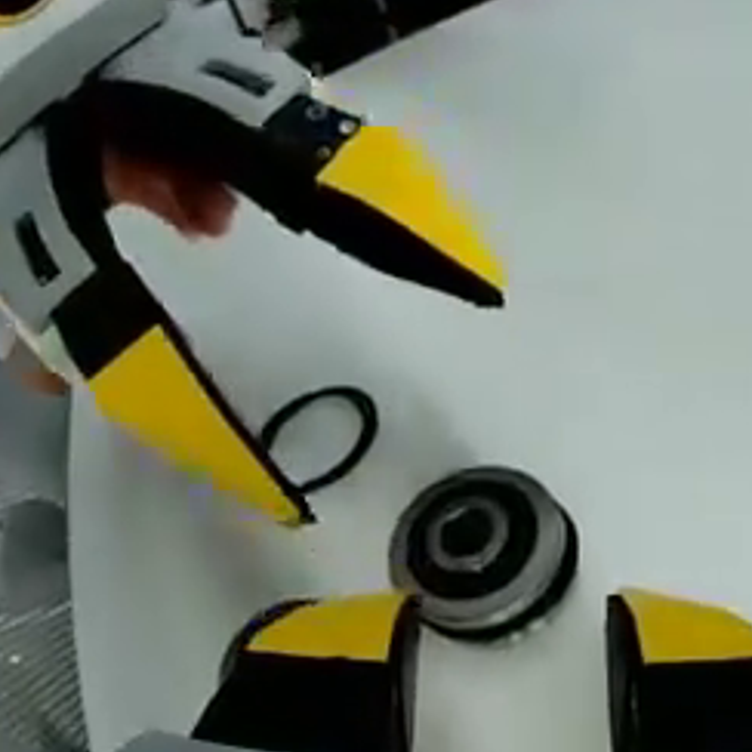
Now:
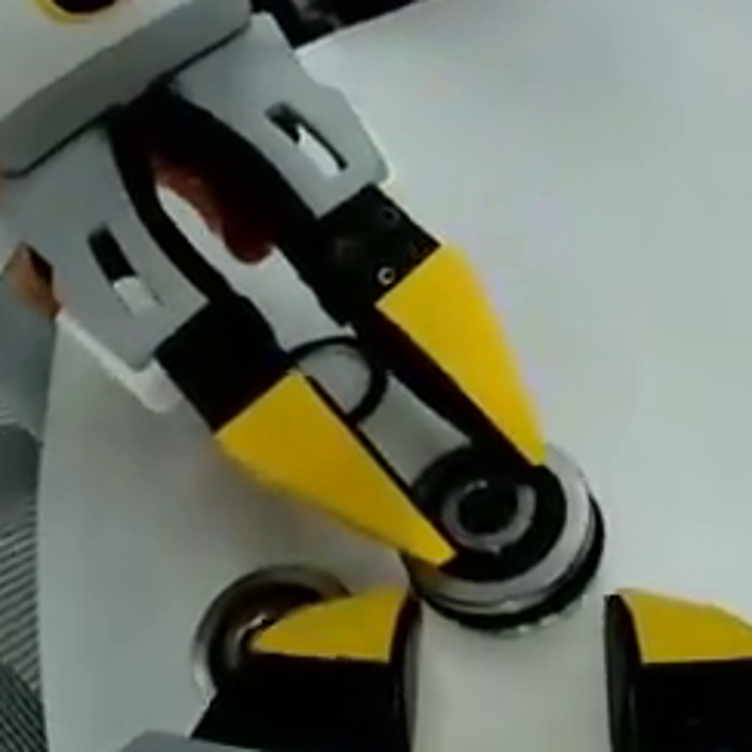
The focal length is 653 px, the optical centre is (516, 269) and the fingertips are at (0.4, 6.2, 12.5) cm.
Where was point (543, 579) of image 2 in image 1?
[522, 590]
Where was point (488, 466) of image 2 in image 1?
[469, 492]
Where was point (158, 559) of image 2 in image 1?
[183, 605]
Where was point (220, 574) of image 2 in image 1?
[239, 613]
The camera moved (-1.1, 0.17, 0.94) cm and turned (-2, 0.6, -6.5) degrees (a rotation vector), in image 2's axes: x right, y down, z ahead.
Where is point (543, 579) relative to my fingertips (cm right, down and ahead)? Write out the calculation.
Same point in image 1: (522, 590)
Lens distortion: large, but it mostly cancels out here
Without the rotation = (522, 590) rotated by (2, -0.6, 6.5) degrees = (481, 561)
Disparity in x = 481 - 543 = -62 px
Pixels from centre = 481 - 516 = -35 px
Depth = (focal length * move right - pixels from centre * move ahead) / disparity = (653 * (-1.1) - (-35) * 0.94) / (-62) = (-718.3 - (-32.9)) / (-62) = -685.4 / (-62) = 11.1 cm
Right of the camera ≈ 0.5 cm
Down from the camera ≈ 5.8 cm
Offset = (right, down, depth) - fingertips = (0.5, 5.8, 11.1) - (0.4, 6.2, 12.5) = (0.1, -0.4, -1.4) cm
Would closing now pinch that exact spot? yes
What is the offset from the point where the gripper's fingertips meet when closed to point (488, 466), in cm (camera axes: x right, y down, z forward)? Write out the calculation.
Same point in image 1: (469, 492)
Lens distortion: small
Without the rotation = (469, 492) rotated by (2, -0.6, 6.5) degrees = (439, 460)
Disparity in x = 439 - 488 = -49 px
Pixels from centre = 439 - 516 = -77 px
Depth = (focal length * move right - pixels from centre * move ahead) / disparity = (653 * (-1.1) - (-77) * 0.94) / (-49) = (-718.3 - (-72.38)) / (-49) = -645.92 / (-49) = 13.2 cm
Right of the camera = (x - centre x) * depth / focal length = (488 - 516) * 13.2 / 653 = -0.6 cm
Down from the camera = (y - centre y) * depth / focal length = (466 - 269) * 13.2 / 653 = 4.0 cm
Offset = (right, down, depth) - fingertips = (-0.6, 4.0, 13.2) - (0.4, 6.2, 12.5) = (-1.0, -2.2, 0.7) cm
Would closing now pinch that exact spot? no
